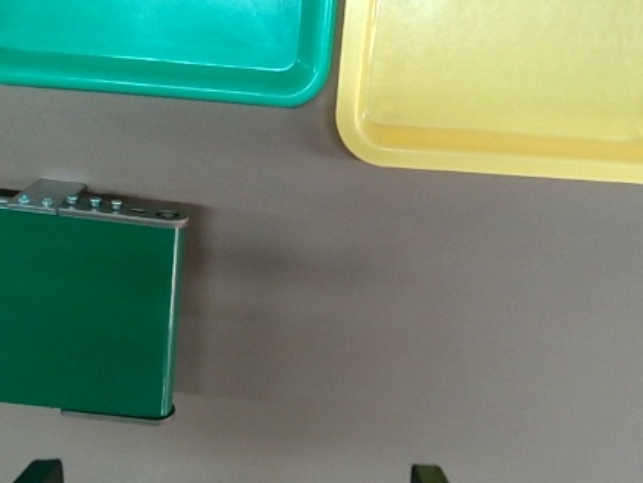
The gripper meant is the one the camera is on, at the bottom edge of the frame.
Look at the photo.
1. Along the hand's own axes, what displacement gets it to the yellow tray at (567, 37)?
right by 8.2 inches / up by 7.3 inches / forward by 10.1 inches
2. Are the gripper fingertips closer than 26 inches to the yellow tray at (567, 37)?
yes
